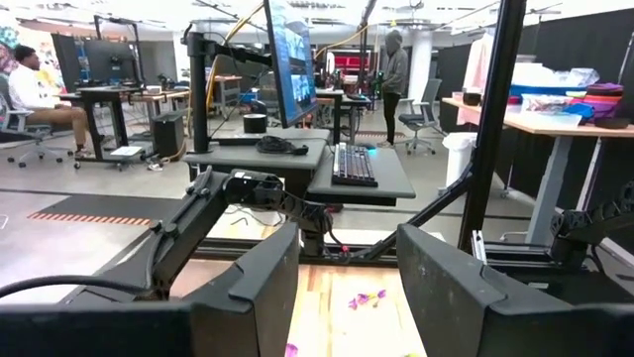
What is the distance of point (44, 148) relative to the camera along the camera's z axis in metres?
4.609

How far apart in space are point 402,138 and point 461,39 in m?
1.736

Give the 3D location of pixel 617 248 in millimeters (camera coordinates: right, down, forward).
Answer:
(2158, 485, 2302)

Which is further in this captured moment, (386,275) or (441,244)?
(386,275)

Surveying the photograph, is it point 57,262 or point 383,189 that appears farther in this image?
point 57,262

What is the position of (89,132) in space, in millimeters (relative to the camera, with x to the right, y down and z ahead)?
(-2880, -613, 3975)

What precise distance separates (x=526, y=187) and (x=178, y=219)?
3498mm

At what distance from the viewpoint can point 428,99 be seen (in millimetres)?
4811

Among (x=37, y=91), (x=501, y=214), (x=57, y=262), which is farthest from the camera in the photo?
(x=37, y=91)

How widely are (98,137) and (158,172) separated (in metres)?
0.908

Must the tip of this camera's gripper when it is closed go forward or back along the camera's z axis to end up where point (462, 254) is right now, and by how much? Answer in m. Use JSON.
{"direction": "back", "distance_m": 0.028}

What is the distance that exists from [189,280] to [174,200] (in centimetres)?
279.2

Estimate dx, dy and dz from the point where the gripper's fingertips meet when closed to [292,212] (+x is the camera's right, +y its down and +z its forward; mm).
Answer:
(-61, 40, 500)

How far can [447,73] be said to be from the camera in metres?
4.745

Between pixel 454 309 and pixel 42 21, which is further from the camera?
pixel 42 21

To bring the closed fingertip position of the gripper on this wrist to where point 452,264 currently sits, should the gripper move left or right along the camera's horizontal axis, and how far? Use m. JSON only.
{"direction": "right", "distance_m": 0.021}

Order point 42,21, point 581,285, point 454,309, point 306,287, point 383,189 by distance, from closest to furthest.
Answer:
point 454,309 < point 306,287 < point 581,285 < point 383,189 < point 42,21

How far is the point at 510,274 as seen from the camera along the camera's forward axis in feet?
2.422

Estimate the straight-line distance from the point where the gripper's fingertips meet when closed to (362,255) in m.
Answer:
0.668

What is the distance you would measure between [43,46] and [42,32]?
197 mm

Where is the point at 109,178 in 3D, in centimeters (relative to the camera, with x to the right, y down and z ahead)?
(-246.4, -2.9, 372.8)

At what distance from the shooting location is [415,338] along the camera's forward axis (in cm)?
55.6

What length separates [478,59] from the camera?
13.151 ft

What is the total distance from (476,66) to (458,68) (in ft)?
1.933

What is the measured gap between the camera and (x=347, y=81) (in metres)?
4.935

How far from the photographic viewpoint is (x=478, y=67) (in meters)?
3.985

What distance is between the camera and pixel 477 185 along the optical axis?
2.208 ft
